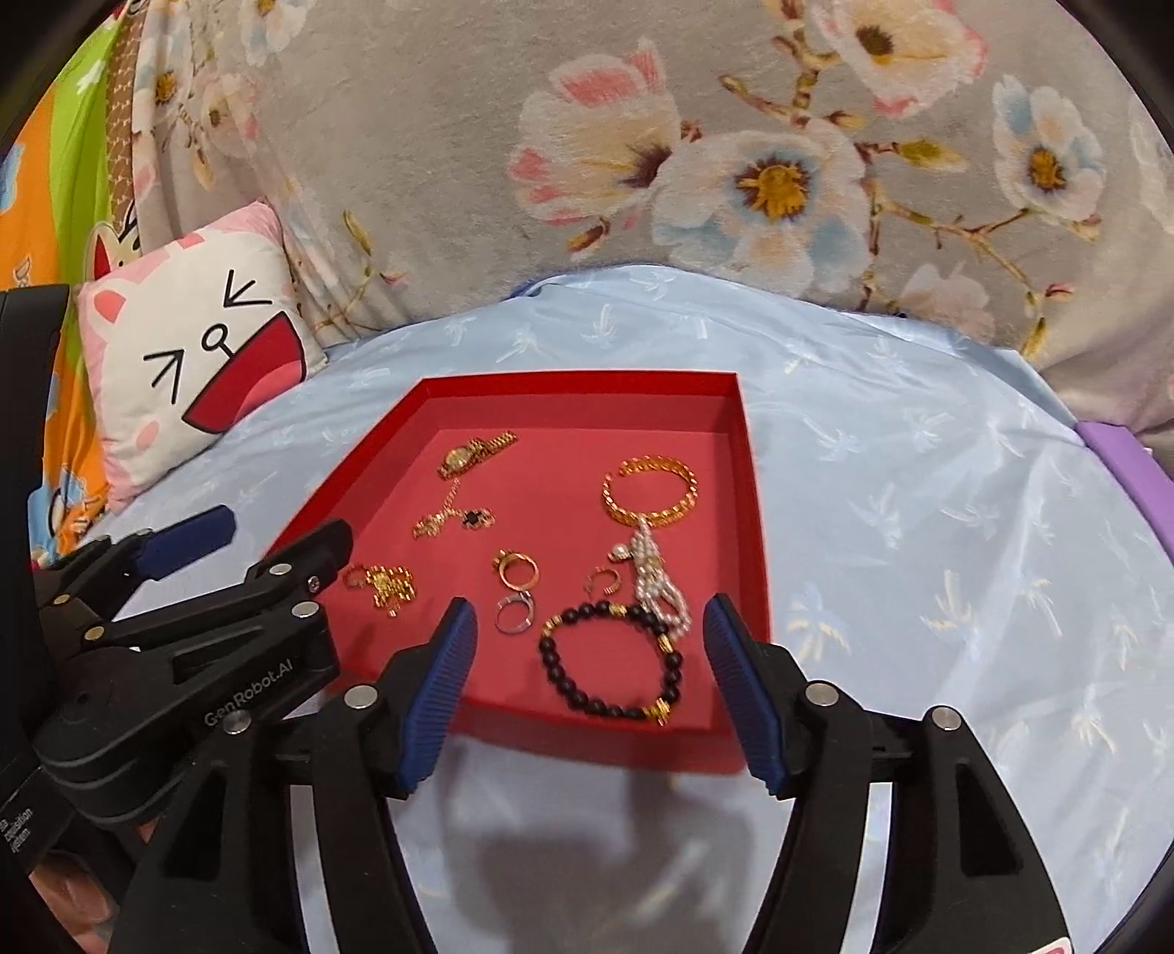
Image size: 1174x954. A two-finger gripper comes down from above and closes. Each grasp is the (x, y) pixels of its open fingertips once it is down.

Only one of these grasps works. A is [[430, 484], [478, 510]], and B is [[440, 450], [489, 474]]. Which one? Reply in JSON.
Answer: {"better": "B", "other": "misses"}

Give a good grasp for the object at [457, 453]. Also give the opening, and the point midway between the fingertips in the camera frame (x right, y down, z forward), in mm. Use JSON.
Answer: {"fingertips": [[451, 445], [499, 462]], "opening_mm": 52, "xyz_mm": [-85, -29, 327]}

